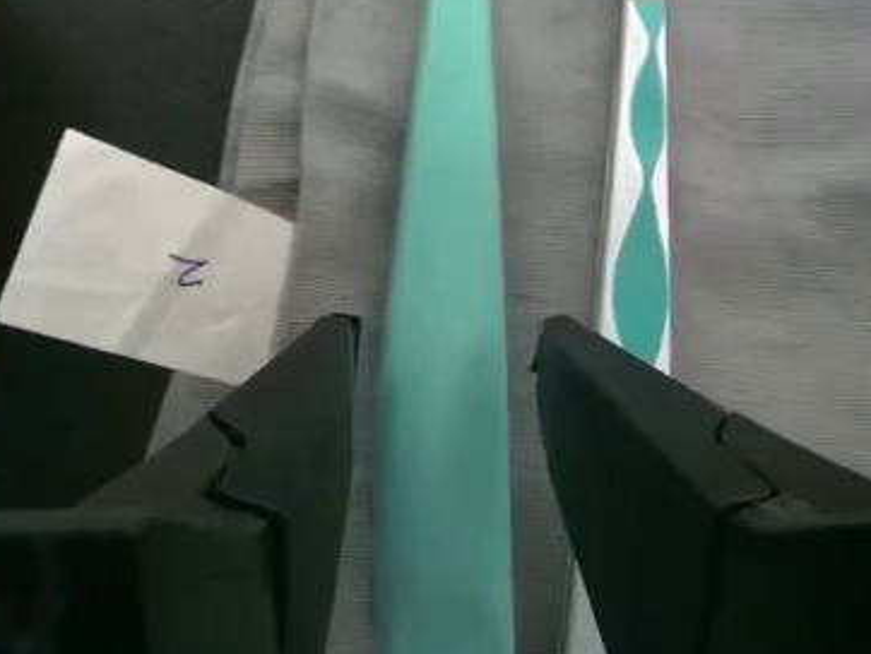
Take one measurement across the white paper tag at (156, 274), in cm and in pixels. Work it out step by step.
True size ≈ 2.6 cm
Opposite edges: (125, 355), (192, 180)
Apparent size = √((192 − 125)² + (355 − 180)²) = 187 px
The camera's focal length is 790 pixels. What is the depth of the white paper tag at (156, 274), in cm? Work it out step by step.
Depth = focal length × true size / apparent size = 790 × 2.6 / 187 = 11.0 cm
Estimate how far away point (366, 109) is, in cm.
13.1
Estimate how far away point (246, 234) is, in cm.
11.6
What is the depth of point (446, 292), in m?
0.117
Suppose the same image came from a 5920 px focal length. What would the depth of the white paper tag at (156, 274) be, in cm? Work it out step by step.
Depth = focal length × true size / apparent size = 5920 × 2.6 / 187 = 82.3 cm
